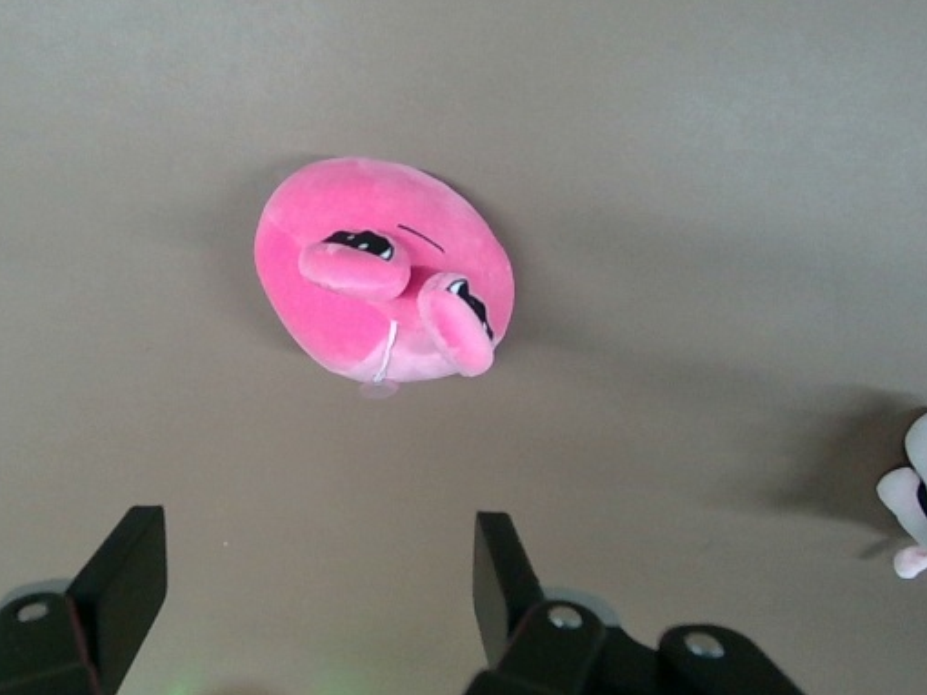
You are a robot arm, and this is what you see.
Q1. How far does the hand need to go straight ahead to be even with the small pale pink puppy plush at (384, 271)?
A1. 8.7 inches.

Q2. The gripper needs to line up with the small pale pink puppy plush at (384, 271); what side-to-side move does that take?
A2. 0.8 inches to the right.

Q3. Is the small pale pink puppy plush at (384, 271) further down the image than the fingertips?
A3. No.

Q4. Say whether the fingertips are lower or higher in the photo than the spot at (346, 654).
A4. Higher.

